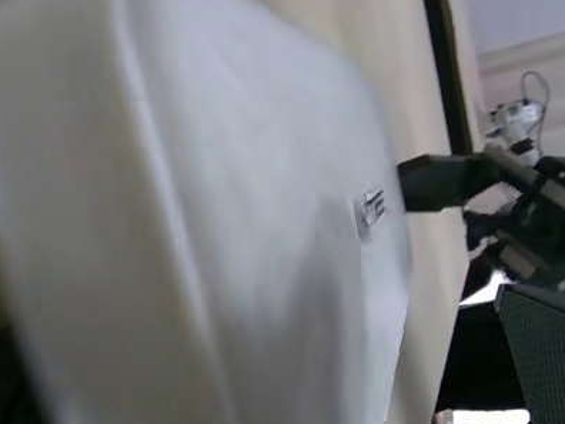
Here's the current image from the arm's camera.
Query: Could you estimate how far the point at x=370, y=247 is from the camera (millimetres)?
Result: 130 mm
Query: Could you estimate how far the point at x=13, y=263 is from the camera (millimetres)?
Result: 62 mm
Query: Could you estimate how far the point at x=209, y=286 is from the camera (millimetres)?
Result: 61 mm
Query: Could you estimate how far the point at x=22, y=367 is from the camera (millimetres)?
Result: 67 mm
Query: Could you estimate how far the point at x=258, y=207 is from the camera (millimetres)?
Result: 75 mm
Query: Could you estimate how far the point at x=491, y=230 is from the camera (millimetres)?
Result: 227 mm
